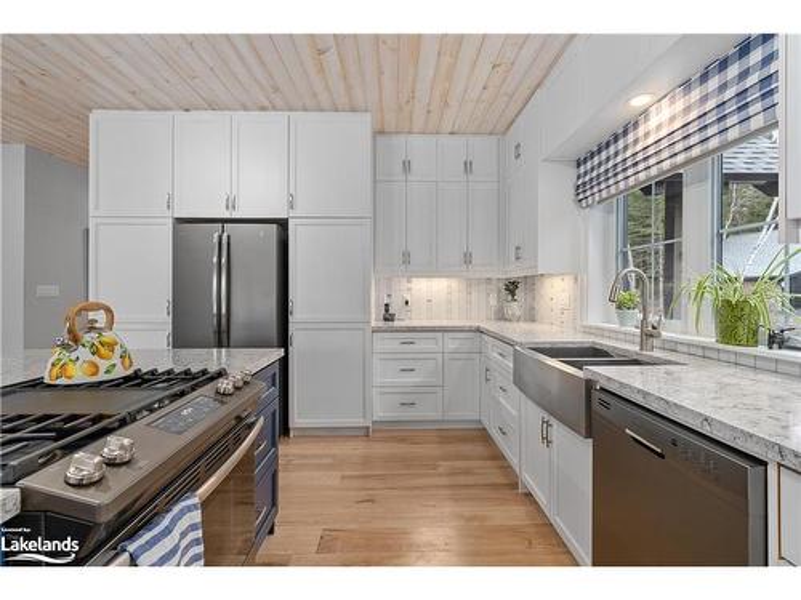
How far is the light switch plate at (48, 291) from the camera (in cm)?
516.4
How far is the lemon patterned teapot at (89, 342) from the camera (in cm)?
144.1
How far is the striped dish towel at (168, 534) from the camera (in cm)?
84.5
